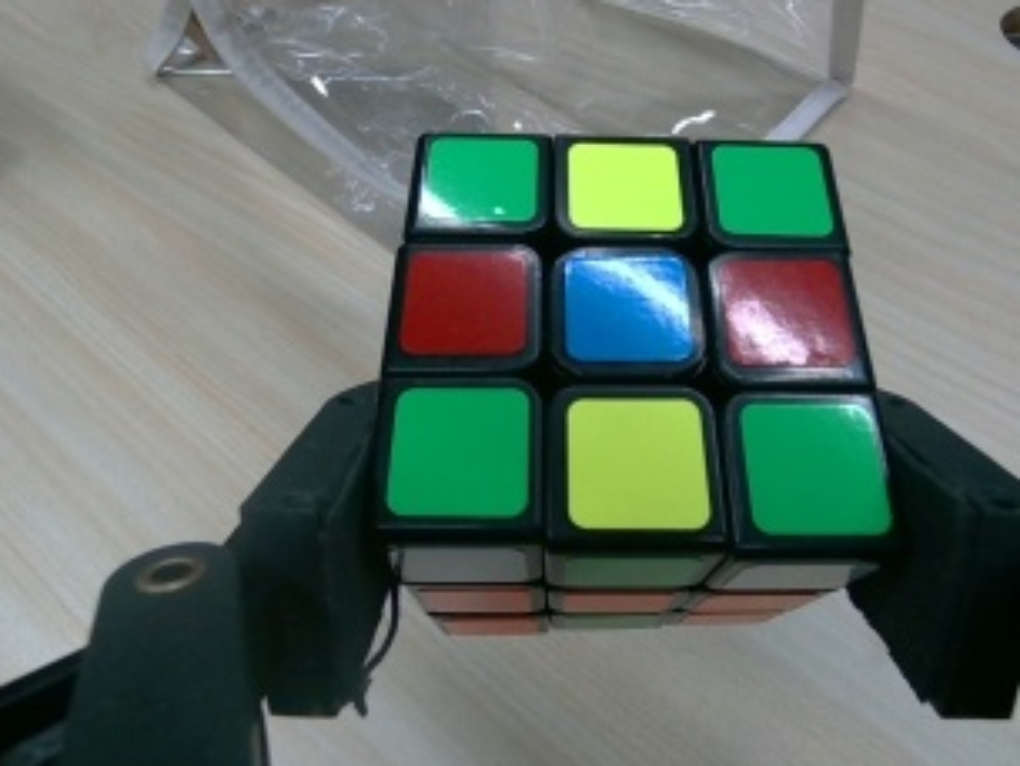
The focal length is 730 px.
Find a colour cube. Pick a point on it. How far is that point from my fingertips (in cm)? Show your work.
Where the fingertips would meet: at (608, 423), depth: about 11.2 cm
Colour cube: at (633, 459), depth: about 7.6 cm
Ahead = object depth - fingertip depth = 7.6 - 11.2 = -3.6 cm
Right of the fingertips: about 0.0 cm
Down from the fingertips: about 0.2 cm
Distance = sqrt(ahead^2 + right^2 + down^2) = sqrt((-3.6)^2 + 0.0^2 + 0.2^2) = 3.6 cm
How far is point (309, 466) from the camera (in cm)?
7.3
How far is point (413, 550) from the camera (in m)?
0.074
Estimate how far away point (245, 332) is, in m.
0.250
